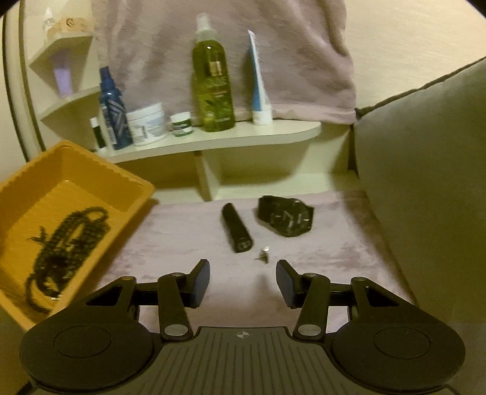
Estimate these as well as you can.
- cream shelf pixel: 273,131
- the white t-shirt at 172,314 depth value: Not in frame
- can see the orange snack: False
